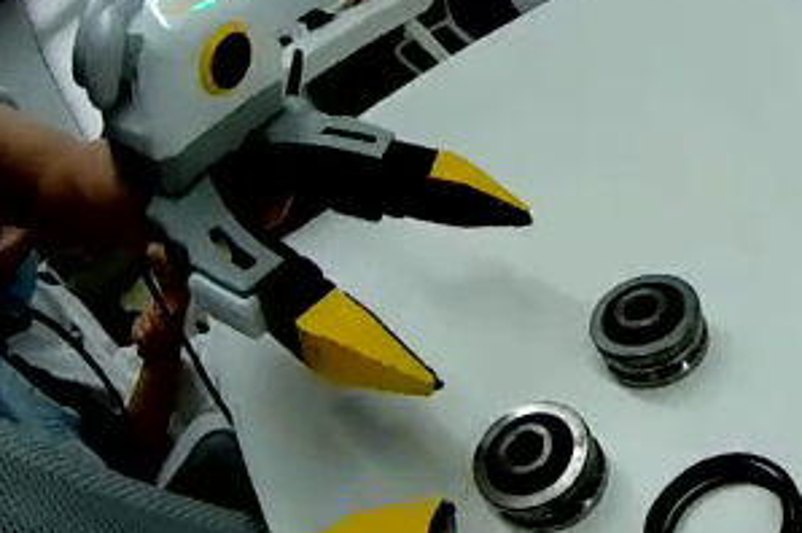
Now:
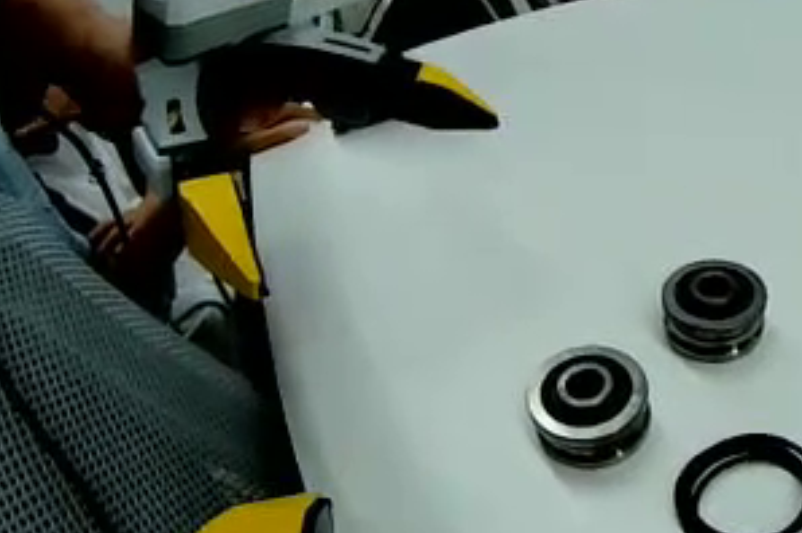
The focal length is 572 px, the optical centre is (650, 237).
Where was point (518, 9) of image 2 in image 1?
[438, 58]
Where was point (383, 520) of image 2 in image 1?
out of view
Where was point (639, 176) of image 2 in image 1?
[558, 205]
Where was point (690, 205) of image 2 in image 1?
[612, 222]
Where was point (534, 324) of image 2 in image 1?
[478, 392]
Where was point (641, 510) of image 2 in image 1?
out of view
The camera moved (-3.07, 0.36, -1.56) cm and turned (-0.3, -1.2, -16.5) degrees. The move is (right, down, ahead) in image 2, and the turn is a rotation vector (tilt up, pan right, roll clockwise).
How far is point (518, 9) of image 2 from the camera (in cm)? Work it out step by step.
Match in image 1: (438, 58)
Lens distortion: too large to triangulate
Depth by eye ≈ 198.9 cm
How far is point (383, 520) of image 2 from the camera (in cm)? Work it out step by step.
Match in image 1: out of view, so can't triangulate
Depth by eye ≈ 16.0 cm
